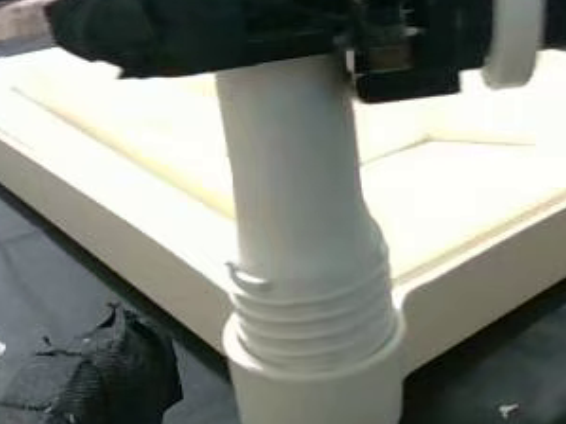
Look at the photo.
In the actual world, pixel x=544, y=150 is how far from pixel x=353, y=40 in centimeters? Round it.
Around 26 cm.

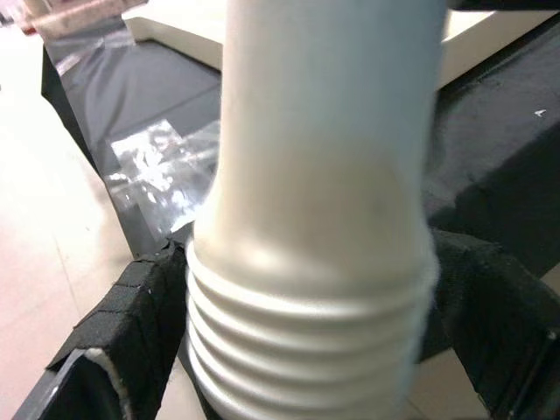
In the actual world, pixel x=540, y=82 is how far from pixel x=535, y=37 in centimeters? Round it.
Around 6 cm.

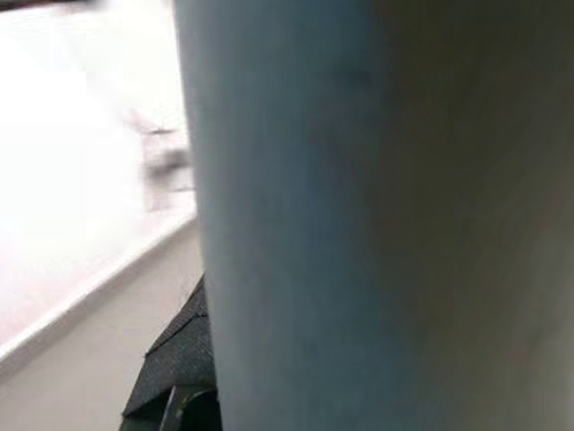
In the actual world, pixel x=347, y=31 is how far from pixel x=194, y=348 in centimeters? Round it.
Around 5 cm.

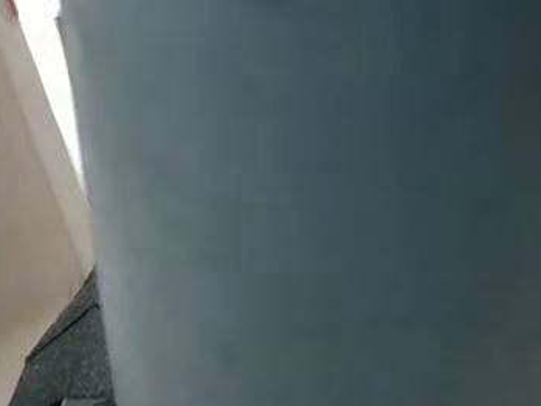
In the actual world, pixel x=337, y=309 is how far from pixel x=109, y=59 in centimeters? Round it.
Around 3 cm.

